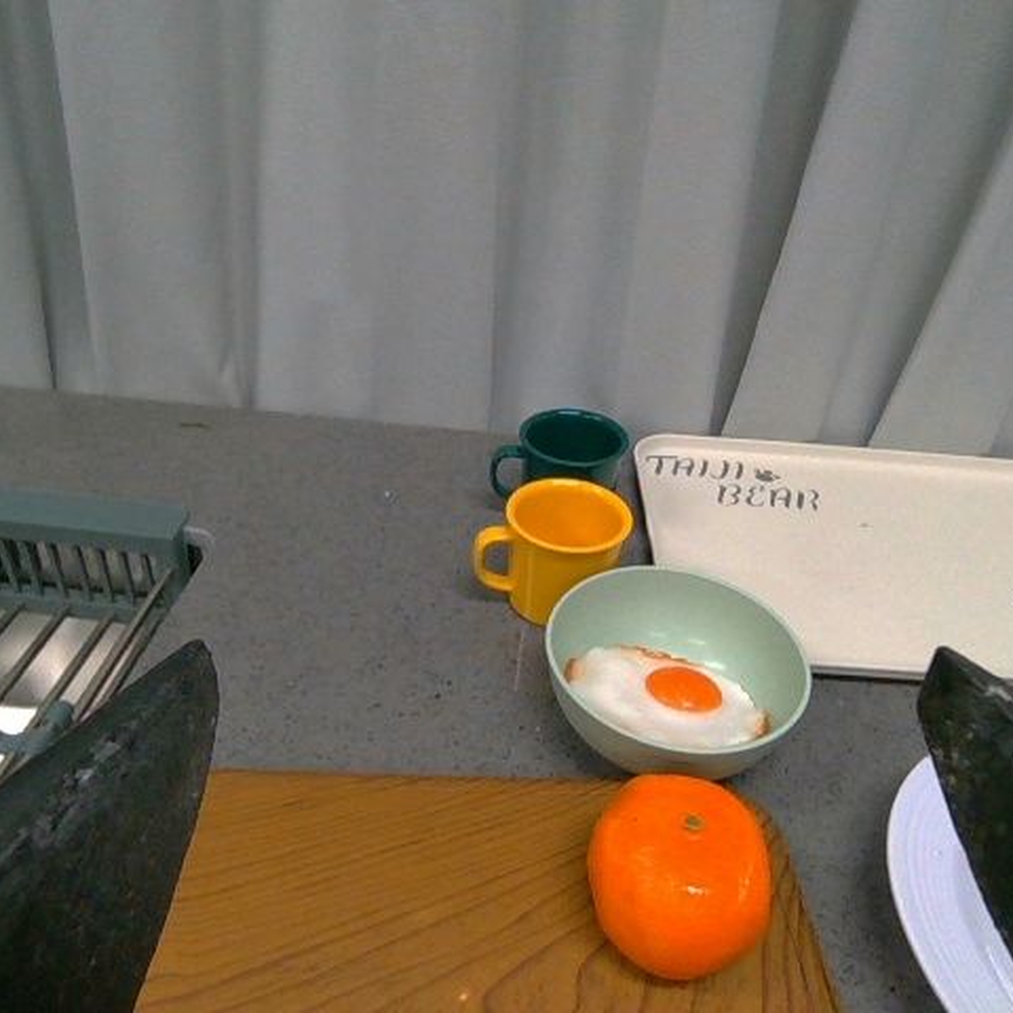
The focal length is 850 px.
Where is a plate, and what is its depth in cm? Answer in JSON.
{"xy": [957, 944], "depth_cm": 33.5}
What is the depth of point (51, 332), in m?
0.76
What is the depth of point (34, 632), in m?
0.59
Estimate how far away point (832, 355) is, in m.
0.66
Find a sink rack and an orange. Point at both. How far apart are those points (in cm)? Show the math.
Sink rack: pixel (17, 617), depth ≈ 60.5 cm
Orange: pixel (680, 866), depth ≈ 31.6 cm
Difference across the image ≈ 41.5 cm
Depth difference = 60.5 - 31.6 = 28.9 cm
Straight-line distance = √(difference across the image² + depth difference²) = √(41.5² + 28.9²) = 50.6 cm
